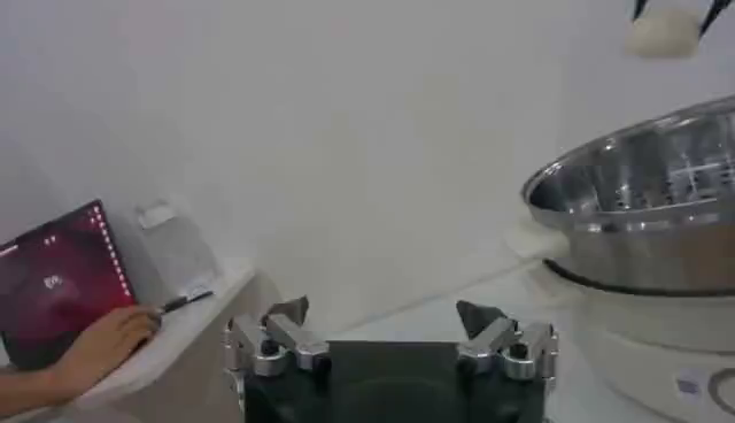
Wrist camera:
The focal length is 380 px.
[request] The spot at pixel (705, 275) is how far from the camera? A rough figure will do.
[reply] 27cm
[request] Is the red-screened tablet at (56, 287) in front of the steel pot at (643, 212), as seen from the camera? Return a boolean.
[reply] false
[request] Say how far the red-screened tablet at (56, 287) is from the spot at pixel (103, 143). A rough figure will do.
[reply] 34cm
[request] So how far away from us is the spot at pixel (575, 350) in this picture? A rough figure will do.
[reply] 49cm
